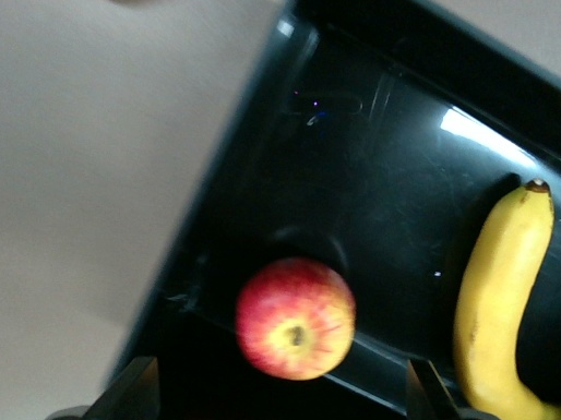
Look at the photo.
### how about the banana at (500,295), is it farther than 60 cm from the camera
No.

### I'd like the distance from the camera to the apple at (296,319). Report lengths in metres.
The z-distance from the camera to the apple at (296,319) is 0.237 m.

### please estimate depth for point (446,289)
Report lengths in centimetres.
Point (446,289) has a depth from the camera of 29.3 cm.

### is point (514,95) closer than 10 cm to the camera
No.

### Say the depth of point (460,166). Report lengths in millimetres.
Relative to the camera, point (460,166) sits at a depth of 272 mm.

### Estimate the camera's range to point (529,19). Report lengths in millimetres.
The depth of point (529,19) is 248 mm.

